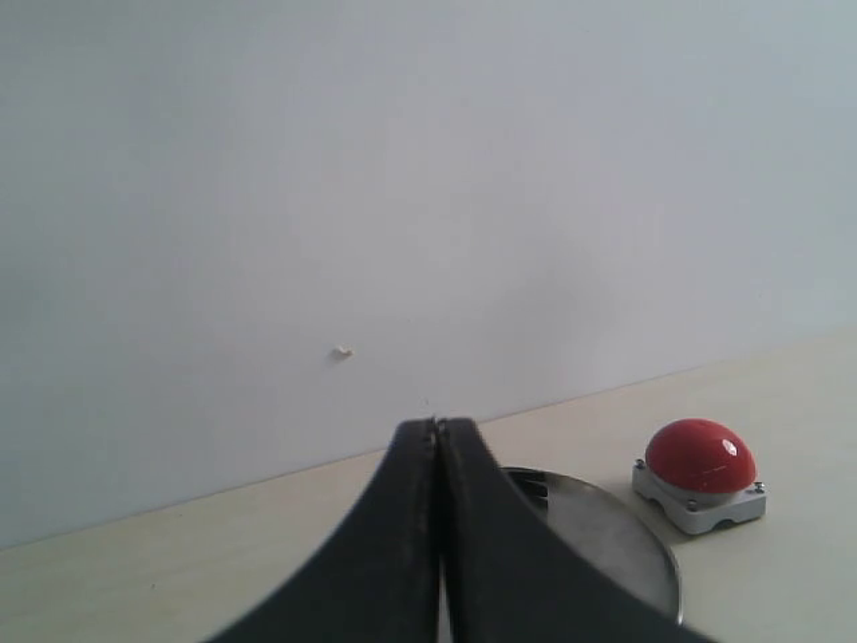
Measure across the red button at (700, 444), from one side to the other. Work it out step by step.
Real span ≈ 6.3 cm
Opposite edges: (700, 419), (700, 490)
Span in the image = 490 - 419 = 71 px
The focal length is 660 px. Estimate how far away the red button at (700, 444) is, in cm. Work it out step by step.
Distance from the camera = focal length × real span / span in the image = 660 × 6.3 / 71 = 58.6 cm
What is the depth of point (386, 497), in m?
0.088
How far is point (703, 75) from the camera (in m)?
0.719
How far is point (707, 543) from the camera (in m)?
0.549
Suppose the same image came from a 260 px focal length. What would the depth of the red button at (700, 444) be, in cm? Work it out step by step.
Distance from the camera = focal length × real span / span in the image = 260 × 6.3 / 71 = 23.1 cm
